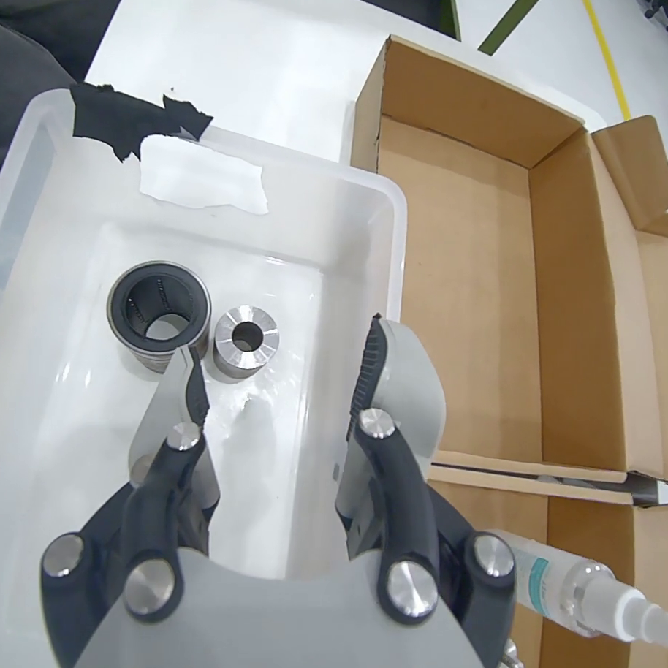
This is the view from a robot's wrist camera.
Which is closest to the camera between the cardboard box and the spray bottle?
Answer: the spray bottle
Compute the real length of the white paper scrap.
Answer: about 2.8 in
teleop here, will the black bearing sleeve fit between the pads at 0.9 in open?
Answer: no
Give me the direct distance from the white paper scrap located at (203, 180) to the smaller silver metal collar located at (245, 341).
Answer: about 3.9 in
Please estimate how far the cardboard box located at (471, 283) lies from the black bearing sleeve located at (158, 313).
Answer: about 10.6 in
